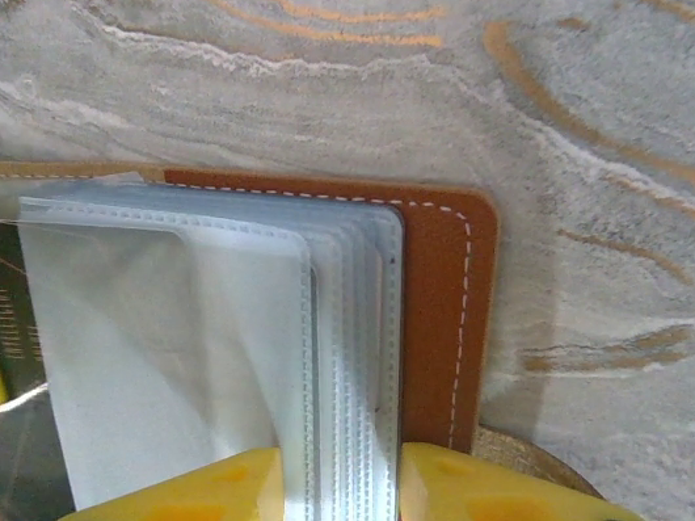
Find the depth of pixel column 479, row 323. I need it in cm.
7.9
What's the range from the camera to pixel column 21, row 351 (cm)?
9.6
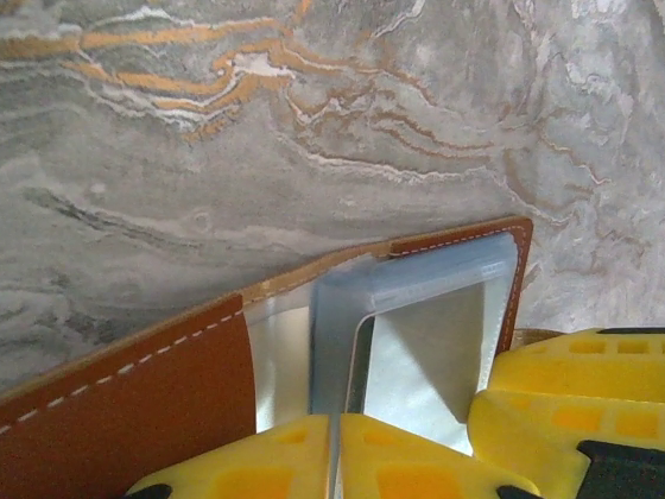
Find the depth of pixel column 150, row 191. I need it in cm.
7.2
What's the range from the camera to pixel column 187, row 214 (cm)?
7.7
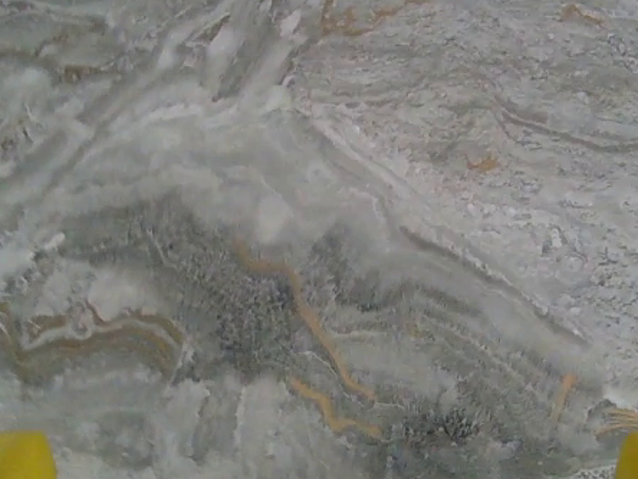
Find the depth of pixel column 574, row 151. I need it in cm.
16.7
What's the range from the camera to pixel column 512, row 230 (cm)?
16.1
